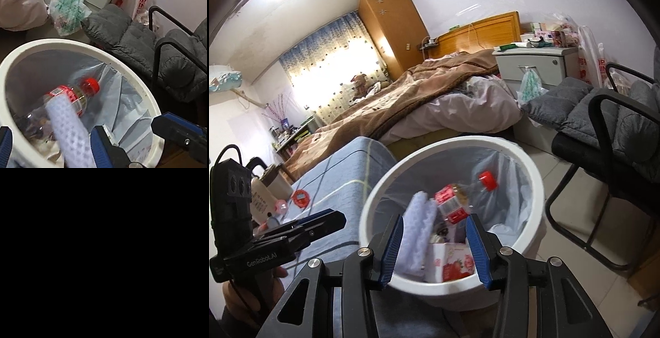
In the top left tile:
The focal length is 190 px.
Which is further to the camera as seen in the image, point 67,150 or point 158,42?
point 158,42

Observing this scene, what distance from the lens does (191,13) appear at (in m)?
1.162

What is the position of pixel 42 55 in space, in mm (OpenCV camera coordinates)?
(-93, -43, 278)

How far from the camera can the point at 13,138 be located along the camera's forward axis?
15.0 centimetres

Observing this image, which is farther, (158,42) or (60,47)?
(158,42)

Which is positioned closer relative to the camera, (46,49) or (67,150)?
(67,150)

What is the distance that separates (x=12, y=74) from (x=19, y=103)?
6.7 centimetres

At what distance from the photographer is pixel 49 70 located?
303 millimetres

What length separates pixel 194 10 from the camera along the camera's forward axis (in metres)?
1.148

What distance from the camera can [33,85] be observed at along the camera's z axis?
0.943 feet

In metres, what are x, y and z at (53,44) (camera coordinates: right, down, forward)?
(-0.077, -0.062, 0.288)

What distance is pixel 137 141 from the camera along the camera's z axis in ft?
0.956

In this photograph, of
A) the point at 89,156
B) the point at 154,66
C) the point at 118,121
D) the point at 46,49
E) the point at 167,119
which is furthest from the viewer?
the point at 154,66

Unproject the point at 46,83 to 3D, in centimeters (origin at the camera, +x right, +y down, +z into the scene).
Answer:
(-9.5, 0.0, 30.9)

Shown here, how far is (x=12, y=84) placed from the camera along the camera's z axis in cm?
22.2

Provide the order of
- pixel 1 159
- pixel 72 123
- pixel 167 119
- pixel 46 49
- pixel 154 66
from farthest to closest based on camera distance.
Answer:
pixel 154 66
pixel 46 49
pixel 72 123
pixel 167 119
pixel 1 159

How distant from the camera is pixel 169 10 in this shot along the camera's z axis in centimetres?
119.4

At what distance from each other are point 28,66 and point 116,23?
0.486 metres

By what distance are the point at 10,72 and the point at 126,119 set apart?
0.682 ft

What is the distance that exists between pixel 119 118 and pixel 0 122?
0.228 meters

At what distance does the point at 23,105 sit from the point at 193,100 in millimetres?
593

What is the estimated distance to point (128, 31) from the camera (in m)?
0.687

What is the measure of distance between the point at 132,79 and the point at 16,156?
0.763 ft
